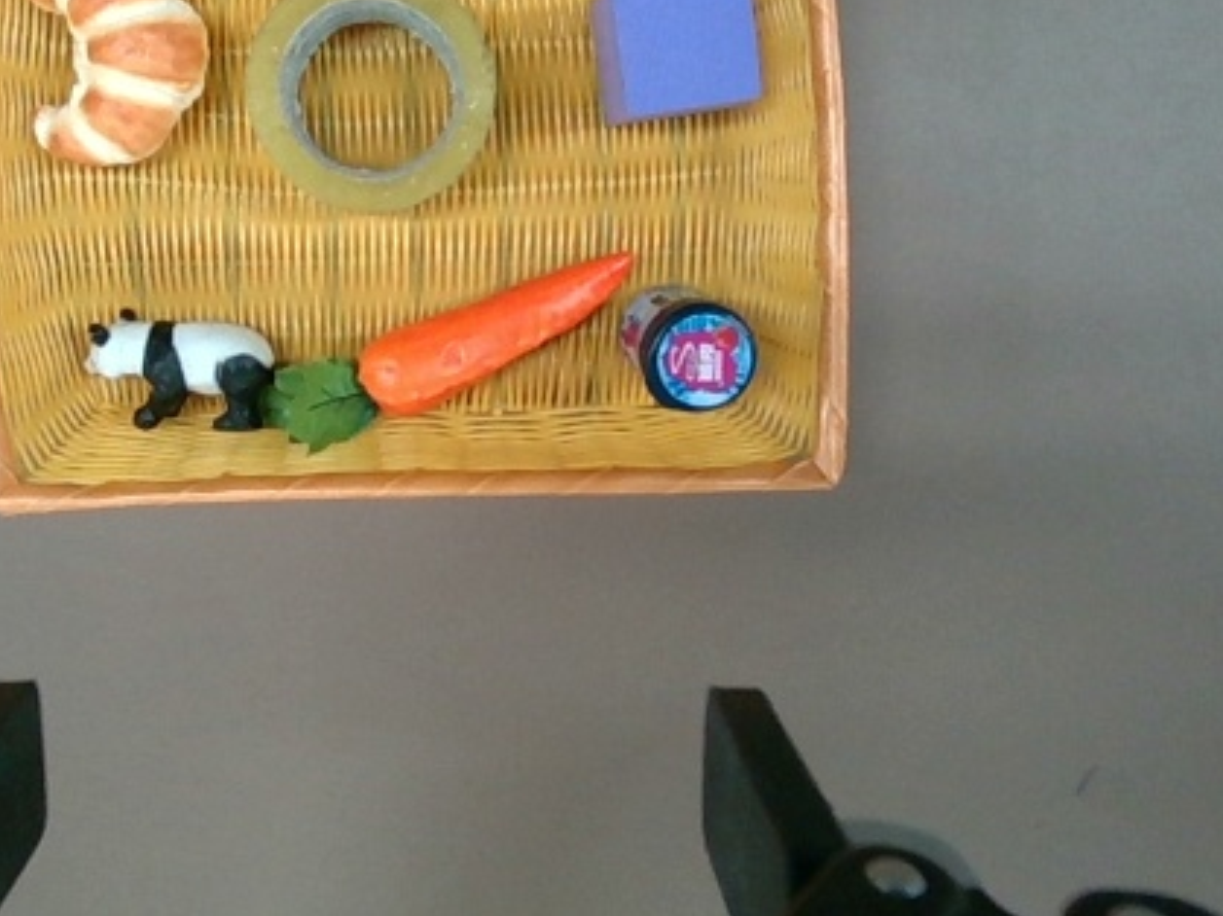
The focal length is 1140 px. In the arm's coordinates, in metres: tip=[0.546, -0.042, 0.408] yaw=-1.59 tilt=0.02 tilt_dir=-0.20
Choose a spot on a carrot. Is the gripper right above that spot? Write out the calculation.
Carrot: pixel (439, 357)
Where the gripper would land: (421, 405)
Error right in the picture ≈ 0.009 m
Error up in the picture ≈ 0.023 m
Picture right, in the arm's axes = (cos(yaw), sin(yaw)) = (cos(-1.59), sin(-1.59)) = (-0.019, -1.000)
Picture up, in the arm's axes = (-sin(yaw), cos(yaw)) = (1.000, -0.019)
Move = error right × picture right + error up × picture up = 0.009 × (-0.019, -1.000) + 0.023 × (1.000, -0.019) = (0.023, -0.009) m
Goal = tip + move = (0.546, -0.042) + (0.023, -0.009) = (0.569, -0.051) m
Length of the move = √(0.023² + (-0.009)²) = 0.025 m
Lined up (within 0.02 m)? 0.025 ≥ 0.02, so no
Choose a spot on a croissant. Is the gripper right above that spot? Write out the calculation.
Croissant: pixel (138, 39)
Where the gripper would land: (421, 405)
Error right in the picture ≈ -0.122 m
Error up in the picture ≈ 0.169 m
Picture right, in the arm's axes = (cos(yaw), sin(yaw)) = (cos(-1.59), sin(-1.59)) = (-0.019, -1.000)
Picture up, in the arm's axes = (-sin(yaw), cos(yaw)) = (1.000, -0.019)
Move = error right × picture right + error up × picture up = -0.122 × (-0.019, -1.000) + 0.169 × (1.000, -0.019) = (0.171, 0.119) m
Goal = tip + move = (0.546, -0.042) + (0.171, 0.119) = (0.717, 0.077) m
Length of the move = √(0.171² + 0.119²) = 0.208 m
Lined up (within 0.02 m)? 0.208 ≥ 0.02, so no
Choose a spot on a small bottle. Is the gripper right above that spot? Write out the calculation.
Small bottle: pixel (690, 345)
Where the gripper would land: (421, 405)
Error right in the picture ≈ 0.115 m
Error up in the picture ≈ 0.030 m
Picture right, in the arm's axes = (cos(yaw), sin(yaw)) = (cos(-1.59), sin(-1.59)) = (-0.019, -1.000)
Picture up, in the arm's axes = (-sin(yaw), cos(yaw)) = (1.000, -0.019)
Move = error right × picture right + error up × picture up = 0.115 × (-0.019, -1.000) + 0.030 × (1.000, -0.019) = (0.028, -0.116) m
Goal = tip + move = (0.546, -0.042) + (0.028, -0.116) = (0.574, -0.158) m
Length of the move = √(0.028² + (-0.116)²) = 0.119 m
Lined up (within 0.02 m)? 0.119 ≥ 0.02, so no
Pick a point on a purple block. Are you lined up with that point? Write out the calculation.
Purple block: pixel (678, 39)
Where the gripper would land: (421, 405)
Error right in the picture ≈ 0.115 m
Error up in the picture ≈ 0.162 m
Picture right, in the arm's axes = (cos(yaw), sin(yaw)) = (cos(-1.59), sin(-1.59)) = (-0.019, -1.000)
Picture up, in the arm's axes = (-sin(yaw), cos(yaw)) = (1.000, -0.019)
Move = error right × picture right + error up × picture up = 0.115 × (-0.019, -1.000) + 0.162 × (1.000, -0.019) = (0.160, -0.118) m
Goal = tip + move = (0.546, -0.042) + (0.160, -0.118) = (0.706, -0.160) m
Length of the move = √(0.160² + (-0.118)²) = 0.199 m
Lined up (within 0.02 m)? 0.199 ≥ 0.02, so no
